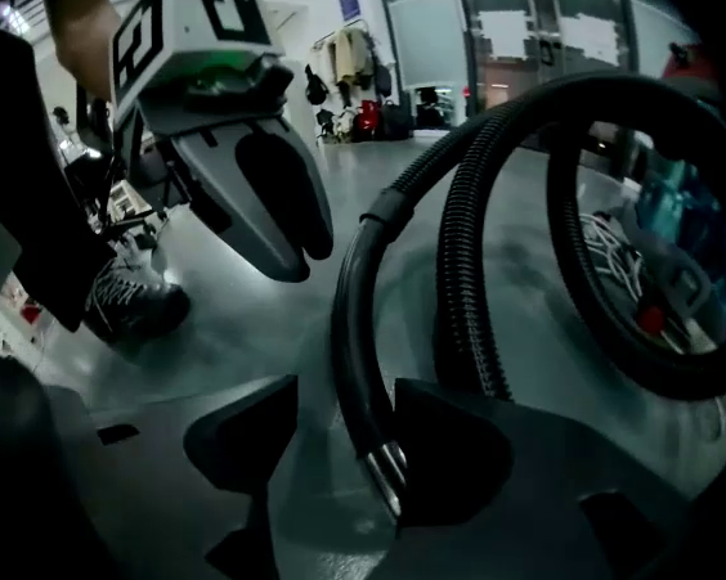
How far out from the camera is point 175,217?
0.678 meters

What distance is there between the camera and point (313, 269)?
0.850 ft

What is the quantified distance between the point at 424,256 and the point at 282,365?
0.219 meters

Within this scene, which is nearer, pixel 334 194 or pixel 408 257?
pixel 408 257

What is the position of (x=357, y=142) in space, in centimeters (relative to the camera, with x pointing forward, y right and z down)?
(223.4, -3.9, -198.2)

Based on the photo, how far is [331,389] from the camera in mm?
150

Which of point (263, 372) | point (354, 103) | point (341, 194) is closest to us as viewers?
point (263, 372)

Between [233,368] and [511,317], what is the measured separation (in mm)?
284

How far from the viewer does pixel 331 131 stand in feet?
7.555

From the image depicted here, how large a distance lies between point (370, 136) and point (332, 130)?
0.622m

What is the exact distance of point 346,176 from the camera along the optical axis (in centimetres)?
61.8

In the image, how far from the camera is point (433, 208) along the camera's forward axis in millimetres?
370

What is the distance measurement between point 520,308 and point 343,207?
370mm

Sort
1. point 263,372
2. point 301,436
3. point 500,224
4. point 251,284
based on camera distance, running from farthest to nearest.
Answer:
point 500,224 → point 251,284 → point 263,372 → point 301,436

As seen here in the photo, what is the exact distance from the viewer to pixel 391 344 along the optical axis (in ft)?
0.571

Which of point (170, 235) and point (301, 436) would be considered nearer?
point (301, 436)

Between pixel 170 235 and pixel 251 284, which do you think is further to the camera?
pixel 170 235

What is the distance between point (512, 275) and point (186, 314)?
17.77 inches

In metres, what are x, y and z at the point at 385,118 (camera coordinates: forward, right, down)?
(1.722, 0.290, -1.867)

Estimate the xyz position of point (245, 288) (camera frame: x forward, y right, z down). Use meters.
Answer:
(0.243, -0.163, -0.001)

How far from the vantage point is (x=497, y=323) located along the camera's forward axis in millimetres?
176

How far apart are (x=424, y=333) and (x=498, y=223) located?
283 millimetres

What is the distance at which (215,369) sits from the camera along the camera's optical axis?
159mm
